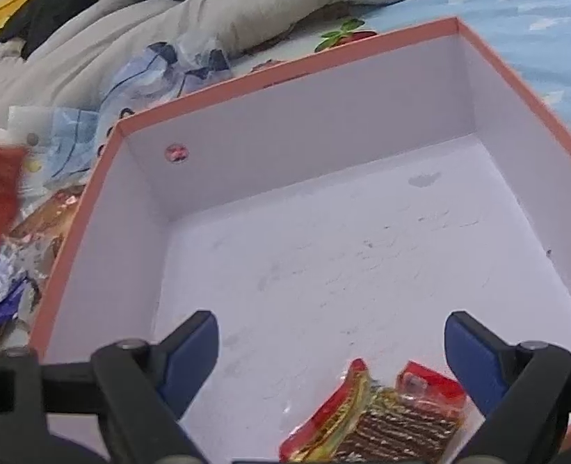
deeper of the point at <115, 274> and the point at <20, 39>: the point at <20, 39>
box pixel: <532, 173>
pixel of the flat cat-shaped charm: flat cat-shaped charm not visible
